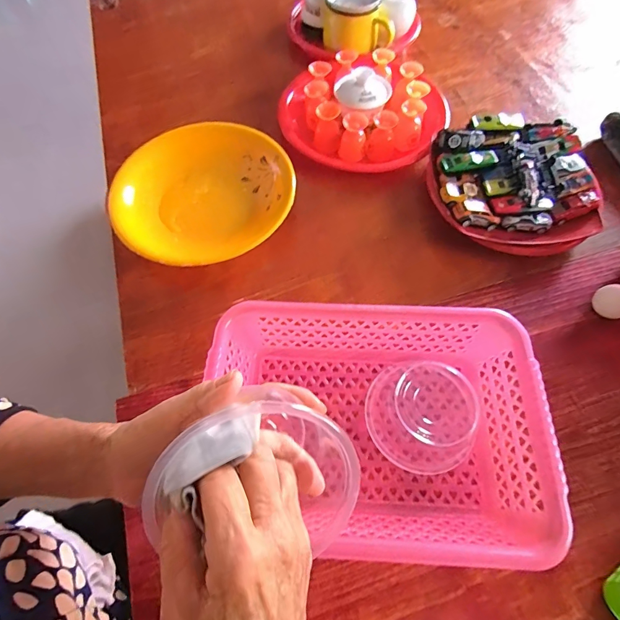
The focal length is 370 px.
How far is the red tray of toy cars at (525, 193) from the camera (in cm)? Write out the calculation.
Edge pixels: (426, 185), (600, 185)
Actual size ≈ 23.5 cm
Size in pixels = 600 - 426 = 174 px
Distance = focal length · actual size / size in pixels = 370 · 23.5 / 174 = 50.0 cm
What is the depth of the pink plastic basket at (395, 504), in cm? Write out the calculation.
Edge pixels: (205, 373), (543, 376)
Actual size ≈ 32.9 cm
Size in pixels = √((543 - 205)² + (376 - 373)²) = 338 px
Distance = focal length · actual size / size in pixels = 370 · 32.9 / 338 = 36.0 cm
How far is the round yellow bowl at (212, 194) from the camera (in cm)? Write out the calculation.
Edge pixels: (107, 194), (295, 194)
Actual size ≈ 26.3 cm
Size in pixels = 295 - 107 = 188 px
Distance = focal length · actual size / size in pixels = 370 · 26.3 / 188 = 51.8 cm
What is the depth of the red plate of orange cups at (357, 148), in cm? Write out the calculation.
Edge pixels: (277, 112), (450, 112)
Actual size ≈ 26.3 cm
Size in pixels = 450 - 277 = 173 px
Distance = focal length · actual size / size in pixels = 370 · 26.3 / 173 = 56.2 cm
